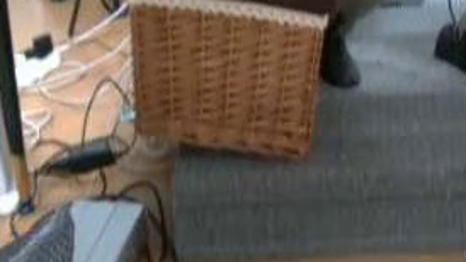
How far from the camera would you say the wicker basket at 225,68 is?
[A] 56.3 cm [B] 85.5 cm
[B] 85.5 cm
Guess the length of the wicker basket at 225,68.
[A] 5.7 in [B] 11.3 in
[B] 11.3 in
